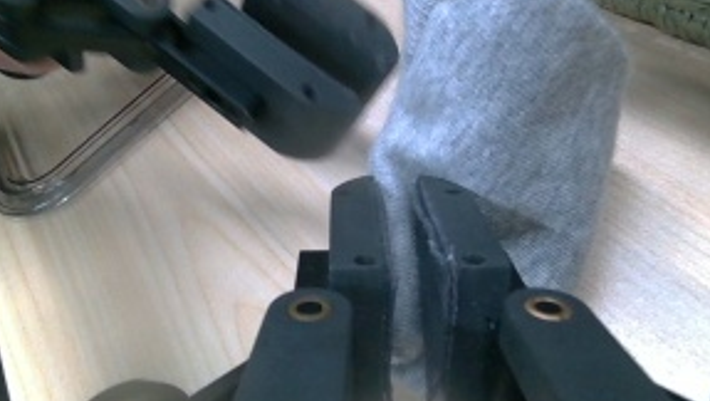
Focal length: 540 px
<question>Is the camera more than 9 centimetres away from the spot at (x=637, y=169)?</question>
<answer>Yes.</answer>
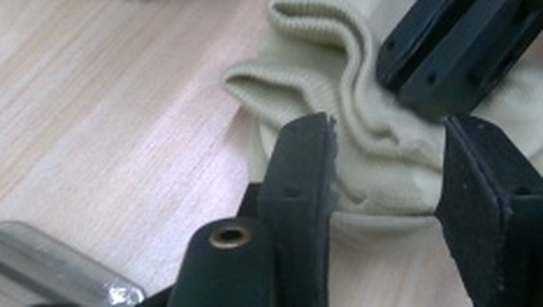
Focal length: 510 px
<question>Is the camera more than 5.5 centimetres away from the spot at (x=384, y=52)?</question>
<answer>Yes.</answer>
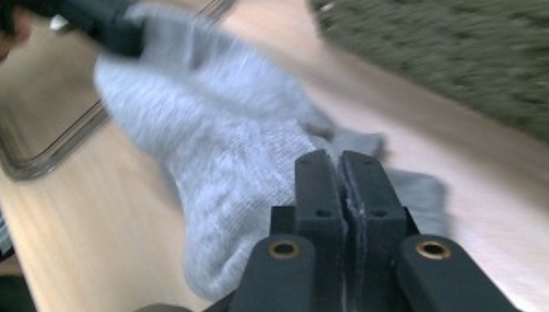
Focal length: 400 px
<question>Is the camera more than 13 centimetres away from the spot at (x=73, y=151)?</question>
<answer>Yes.</answer>
